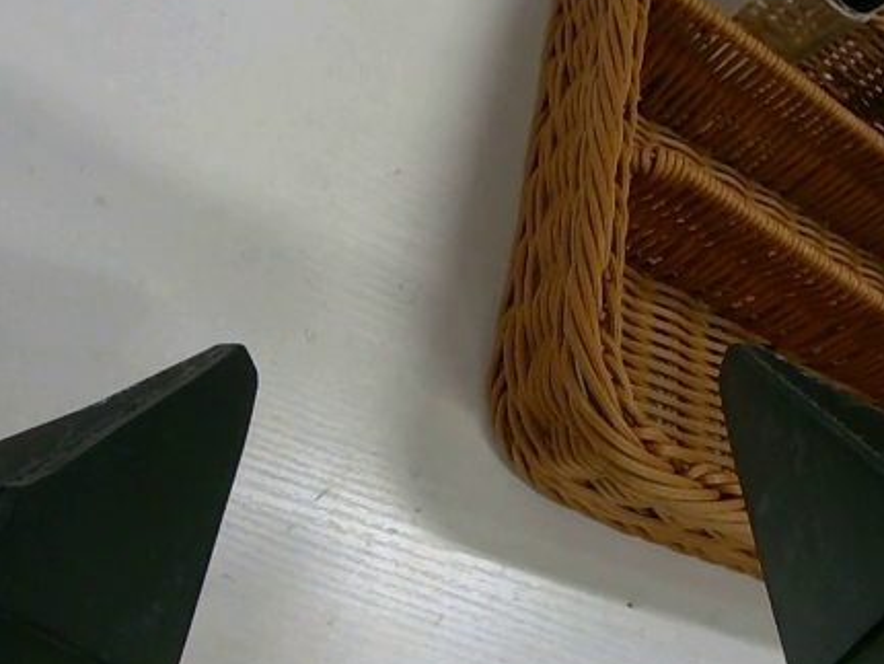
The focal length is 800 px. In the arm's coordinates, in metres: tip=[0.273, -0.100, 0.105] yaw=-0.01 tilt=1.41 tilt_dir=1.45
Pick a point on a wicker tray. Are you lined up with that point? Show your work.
Wicker tray: pixel (722, 196)
Going straight down, the gripper lands at: (295, 472)
Offset right in the image ~ 0.107 m
Offset up in the image ~ 0.090 m
Image right, in the arm's axes = (cos(yaw), sin(yaw)) = (cos(-0.01), sin(-0.01)) = (1.000, -0.010)
Image up, in the arm's axes = (-sin(yaw), cos(yaw)) = (0.010, 1.000)
Move = offset right * image right + offset up * image up = 0.107 * (1.000, -0.010) + 0.090 * (0.010, 1.000) = (0.108, 0.089) m
New position = tip + move = (0.273, -0.100) + (0.108, 0.089) = (0.381, -0.011) m
Distance to move = sqrt(0.108**2 + 0.089**2) = 0.140 m
Lined up (within 0.02 m)? 0.140 >= 0.02, so no
